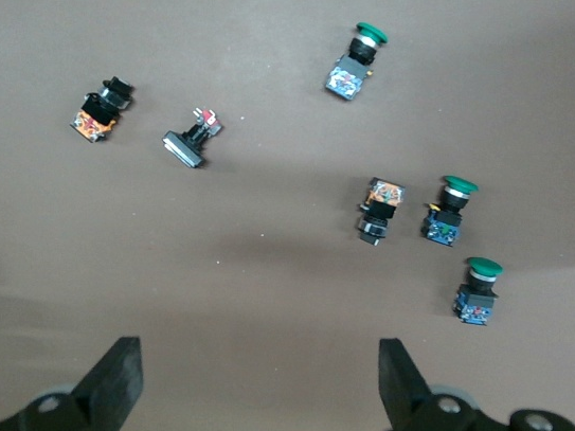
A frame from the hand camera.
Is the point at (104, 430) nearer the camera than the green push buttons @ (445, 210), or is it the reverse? It looks like the point at (104, 430) is nearer.
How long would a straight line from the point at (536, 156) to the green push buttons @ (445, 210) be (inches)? ~5.0 in
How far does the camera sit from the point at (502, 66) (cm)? It's 46.2 cm away.
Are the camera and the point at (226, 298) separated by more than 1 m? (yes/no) No.
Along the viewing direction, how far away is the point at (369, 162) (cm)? Estimated at 48.9 cm.
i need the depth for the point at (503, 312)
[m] Approximately 0.535 m.
